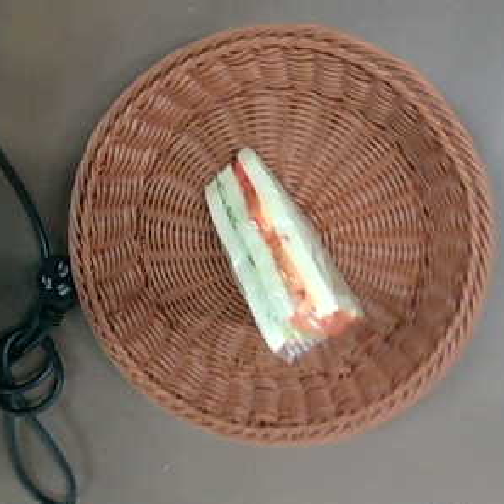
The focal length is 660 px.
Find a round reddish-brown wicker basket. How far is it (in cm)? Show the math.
Location: (436, 316)
Opposite edges: (68, 235), (494, 235)
Apparent size = 494 − 68 = 426 px
Physical size ≈ 29.2 cm
Distance = focal length × physical size ÷ apparent size = 660 × 29.2 ÷ 426 = 45.2 cm
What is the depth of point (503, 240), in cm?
49.9
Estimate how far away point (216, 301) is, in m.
0.51
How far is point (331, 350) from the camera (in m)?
0.51
